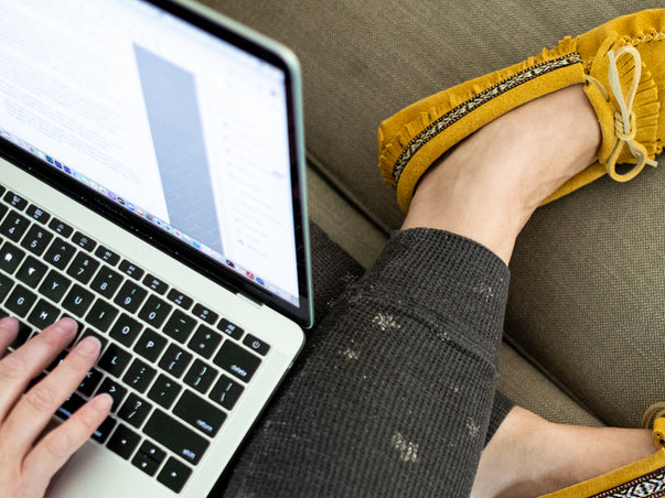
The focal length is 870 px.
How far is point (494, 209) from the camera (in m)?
0.544
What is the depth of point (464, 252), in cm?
50.2
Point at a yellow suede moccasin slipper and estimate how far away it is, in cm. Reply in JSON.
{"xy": [617, 79], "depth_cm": 56.3}
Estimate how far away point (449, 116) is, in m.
0.570
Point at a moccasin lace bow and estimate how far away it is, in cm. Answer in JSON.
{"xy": [624, 115], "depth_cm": 56.6}
